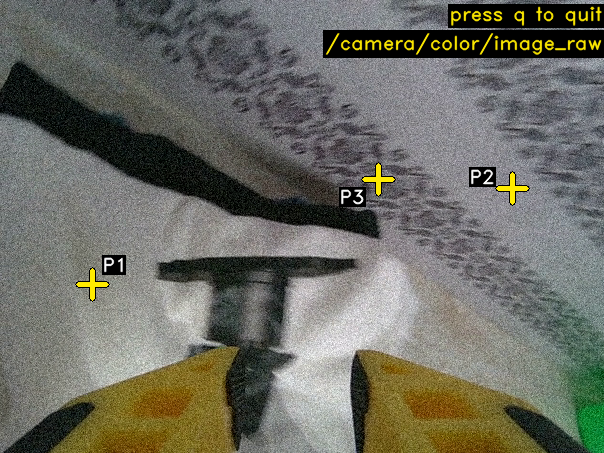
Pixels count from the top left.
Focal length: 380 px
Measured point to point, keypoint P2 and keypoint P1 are 12.6 inches apart.
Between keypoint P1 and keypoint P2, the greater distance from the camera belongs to keypoint P2.
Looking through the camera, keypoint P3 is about 13.3 inches away.
